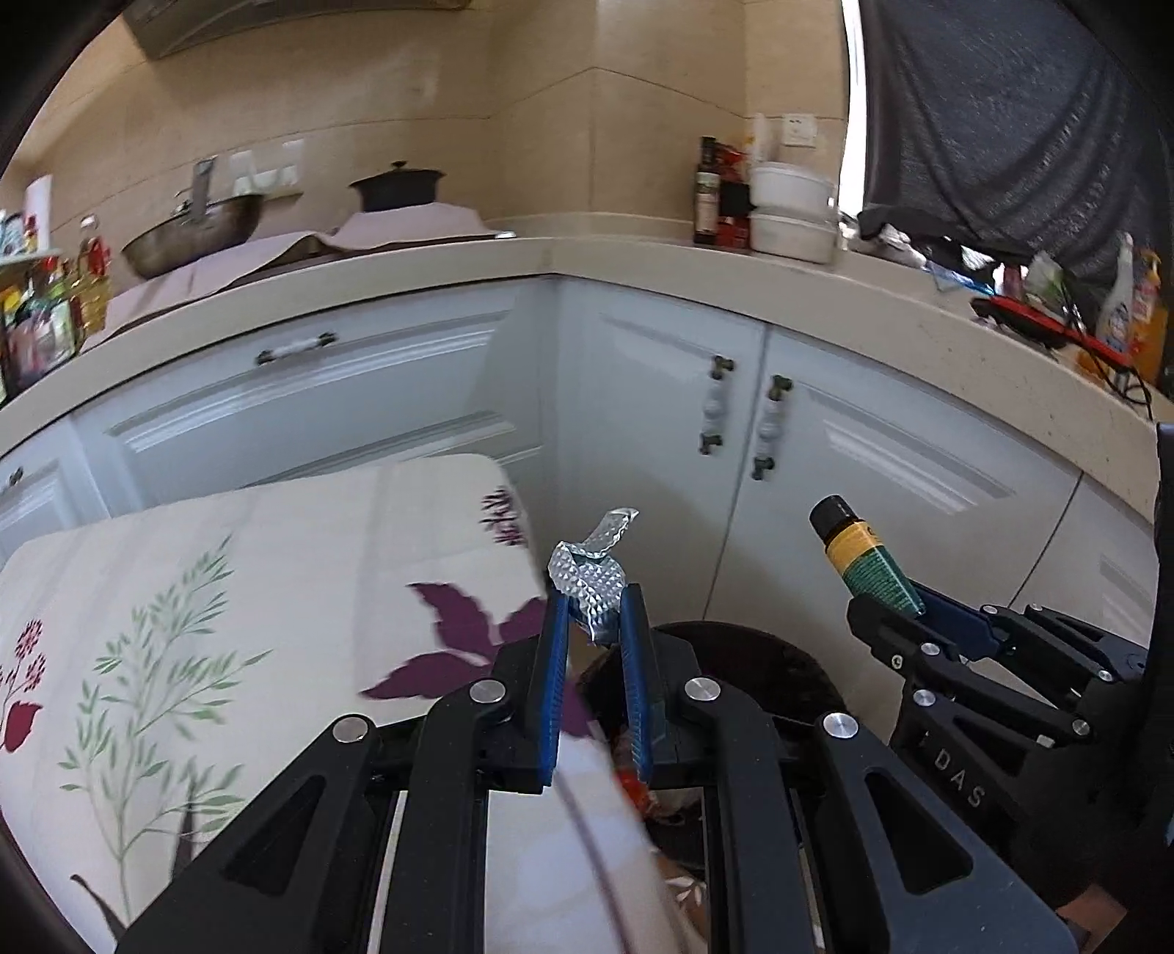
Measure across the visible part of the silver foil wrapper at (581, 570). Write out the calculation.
Actual span ≈ 2.4 cm
Edges: (548, 565), (625, 578)
Apparent span = √((625 - 548)² + (578 - 565)²) = 78 px
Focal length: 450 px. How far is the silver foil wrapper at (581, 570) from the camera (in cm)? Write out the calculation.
Distance = focal length · actual span / apparent span = 450 · 2.4 / 78 = 13.8 cm
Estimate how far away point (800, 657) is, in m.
0.413
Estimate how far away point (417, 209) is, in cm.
64.0
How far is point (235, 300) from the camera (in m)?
0.387
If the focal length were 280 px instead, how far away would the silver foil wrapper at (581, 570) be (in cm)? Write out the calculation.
Distance = focal length · actual span / apparent span = 280 · 2.4 / 78 = 8.6 cm
